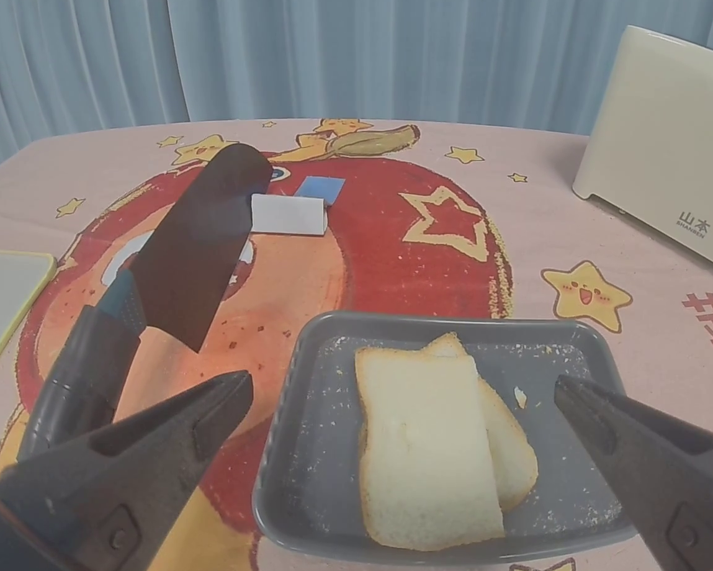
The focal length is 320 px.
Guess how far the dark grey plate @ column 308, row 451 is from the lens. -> The distance from the camera to the dark grey plate @ column 308, row 451 is 132 millimetres.
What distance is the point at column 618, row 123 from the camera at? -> In camera coordinates, the point at column 618, row 123 has a depth of 181 millimetres.
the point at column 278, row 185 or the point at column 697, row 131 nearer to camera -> Comparing the point at column 278, row 185 with the point at column 697, row 131, the nearer to the camera is the point at column 697, row 131.
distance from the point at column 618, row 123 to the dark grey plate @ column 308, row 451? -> The Euclidean distance from the point at column 618, row 123 to the dark grey plate @ column 308, row 451 measures 300 millimetres.
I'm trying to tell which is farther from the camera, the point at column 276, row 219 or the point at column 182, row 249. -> Looking at the point at column 276, row 219 and the point at column 182, row 249, the one further back is the point at column 276, row 219.
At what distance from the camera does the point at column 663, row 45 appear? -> From the lens, the point at column 663, row 45 is about 120 millimetres away.
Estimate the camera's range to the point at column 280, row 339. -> The point at column 280, row 339 sits 176 millimetres from the camera.
